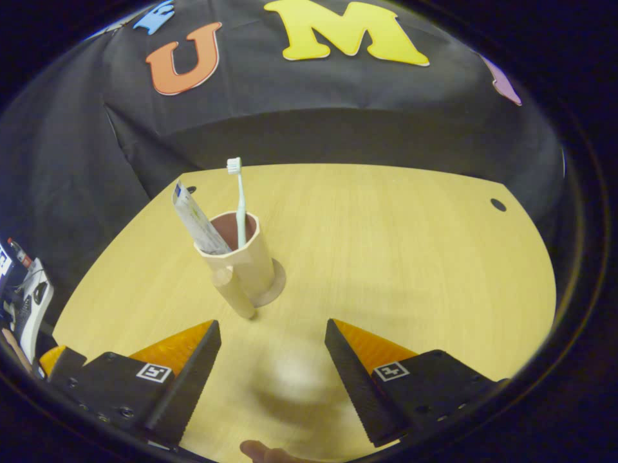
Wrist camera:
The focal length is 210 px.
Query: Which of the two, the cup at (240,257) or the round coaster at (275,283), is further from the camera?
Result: The round coaster.
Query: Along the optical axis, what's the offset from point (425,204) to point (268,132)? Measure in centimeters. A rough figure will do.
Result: 9 centimeters.
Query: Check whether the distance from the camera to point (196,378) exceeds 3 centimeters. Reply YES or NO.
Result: YES.
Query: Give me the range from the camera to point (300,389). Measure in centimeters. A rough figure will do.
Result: 14 centimeters.
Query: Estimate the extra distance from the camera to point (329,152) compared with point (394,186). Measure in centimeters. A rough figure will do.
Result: 7 centimeters.
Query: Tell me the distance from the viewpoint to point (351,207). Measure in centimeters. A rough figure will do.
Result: 35 centimeters.
